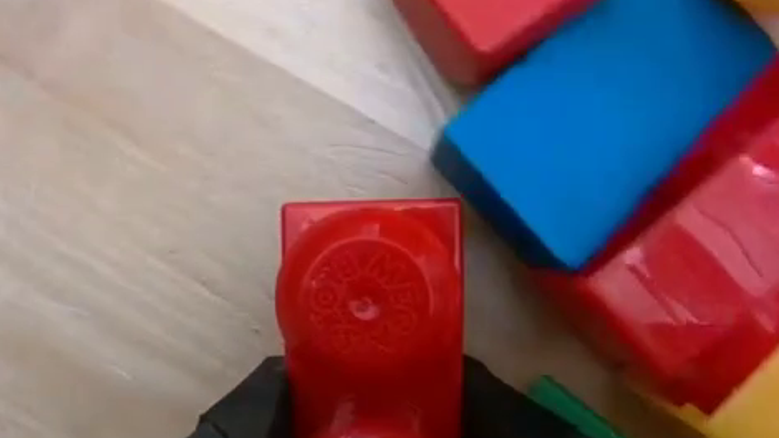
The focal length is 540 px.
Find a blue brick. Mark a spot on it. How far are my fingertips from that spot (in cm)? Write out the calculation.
Where the fingertips would meet: at (380, 377), depth ≈ 10.9 cm
Blue brick: at (594, 126), depth ≈ 7.5 cm
Forward = object depth - fingertip depth = 7.5 - 10.9 = -3.4 cm
Right of the fingertips ≈ 2.7 cm
Down from the fingertips ≈ -4.1 cm
Total distance = √(forward² + right² + down²) = √((-3.4)² + 2.7² + (-4.1)²) = 6.0 cm
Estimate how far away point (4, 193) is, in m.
0.105
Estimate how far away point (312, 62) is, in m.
0.096
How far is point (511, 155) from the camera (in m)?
0.074
